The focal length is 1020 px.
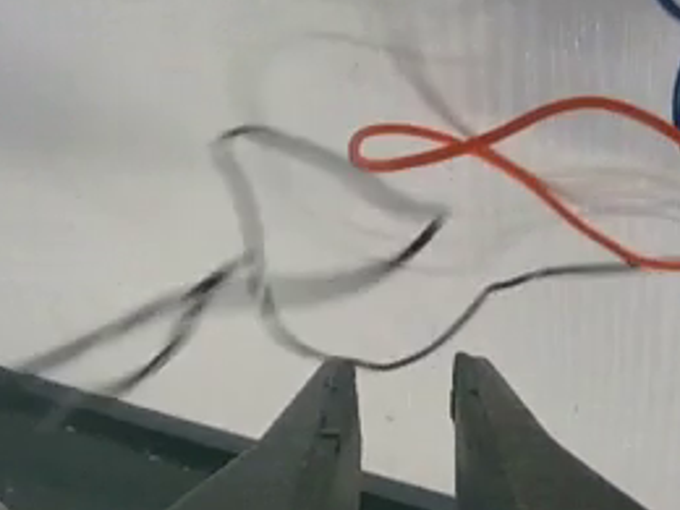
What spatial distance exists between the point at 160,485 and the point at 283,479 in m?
0.332

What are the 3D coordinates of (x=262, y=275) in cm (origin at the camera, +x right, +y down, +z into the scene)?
(-1.9, 0.5, 26.2)

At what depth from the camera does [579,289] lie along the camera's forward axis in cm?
21.2

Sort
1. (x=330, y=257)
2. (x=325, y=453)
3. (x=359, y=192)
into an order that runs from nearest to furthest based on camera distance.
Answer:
1. (x=325, y=453)
2. (x=359, y=192)
3. (x=330, y=257)

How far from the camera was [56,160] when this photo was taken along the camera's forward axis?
0.853 ft

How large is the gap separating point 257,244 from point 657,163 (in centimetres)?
10.7

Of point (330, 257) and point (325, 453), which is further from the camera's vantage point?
point (330, 257)

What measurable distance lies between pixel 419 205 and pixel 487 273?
0.023 meters

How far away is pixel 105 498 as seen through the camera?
0.456m

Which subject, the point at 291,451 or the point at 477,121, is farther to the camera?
the point at 477,121

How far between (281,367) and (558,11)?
0.538 ft

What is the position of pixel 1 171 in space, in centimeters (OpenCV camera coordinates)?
(-8.9, -2.2, 27.5)

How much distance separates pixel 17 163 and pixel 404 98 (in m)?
0.124

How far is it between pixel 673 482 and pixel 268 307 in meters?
0.115

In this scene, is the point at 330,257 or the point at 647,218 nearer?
the point at 647,218

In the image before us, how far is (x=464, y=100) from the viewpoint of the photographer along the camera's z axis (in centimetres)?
18.4

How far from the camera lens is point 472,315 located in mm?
236

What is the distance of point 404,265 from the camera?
0.232m

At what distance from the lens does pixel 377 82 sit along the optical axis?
0.189 metres

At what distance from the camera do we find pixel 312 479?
0.321ft

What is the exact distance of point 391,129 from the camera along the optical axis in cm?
19.8

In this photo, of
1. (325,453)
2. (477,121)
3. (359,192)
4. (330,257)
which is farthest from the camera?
(330,257)

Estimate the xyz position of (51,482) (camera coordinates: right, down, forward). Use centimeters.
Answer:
(-13.0, 10.3, 47.1)
